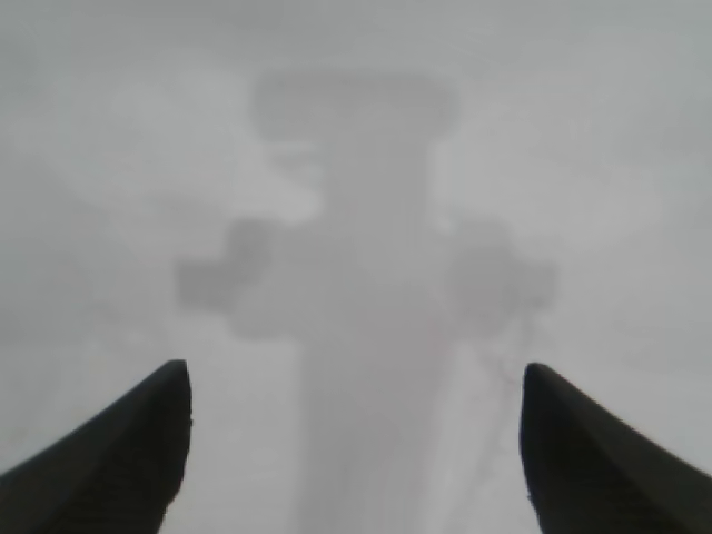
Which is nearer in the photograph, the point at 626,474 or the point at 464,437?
the point at 626,474

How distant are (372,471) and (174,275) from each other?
5.31 inches

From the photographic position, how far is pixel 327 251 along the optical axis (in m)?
0.260

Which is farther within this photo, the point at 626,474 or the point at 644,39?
the point at 644,39

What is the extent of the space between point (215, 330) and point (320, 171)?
86 mm

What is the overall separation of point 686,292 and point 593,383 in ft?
0.203

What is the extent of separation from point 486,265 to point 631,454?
0.186 m

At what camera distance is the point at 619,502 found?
0.081 metres

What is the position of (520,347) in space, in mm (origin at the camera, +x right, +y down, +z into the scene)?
(77, 44, 275)

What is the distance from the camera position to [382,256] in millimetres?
267

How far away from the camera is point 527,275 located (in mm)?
271

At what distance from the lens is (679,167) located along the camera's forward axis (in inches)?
10.43

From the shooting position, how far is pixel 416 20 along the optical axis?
25.0 cm

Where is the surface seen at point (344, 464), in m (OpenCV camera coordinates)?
(-0.007, 0.102, 0.280)

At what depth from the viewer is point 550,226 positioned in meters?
0.269

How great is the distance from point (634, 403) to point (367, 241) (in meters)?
0.153

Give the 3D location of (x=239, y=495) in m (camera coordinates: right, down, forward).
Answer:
(-0.056, 0.113, 0.270)

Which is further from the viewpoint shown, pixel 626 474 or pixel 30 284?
pixel 30 284

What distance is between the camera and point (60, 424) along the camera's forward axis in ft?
0.859

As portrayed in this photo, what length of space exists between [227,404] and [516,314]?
0.465 feet

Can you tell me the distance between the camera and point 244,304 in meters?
0.256
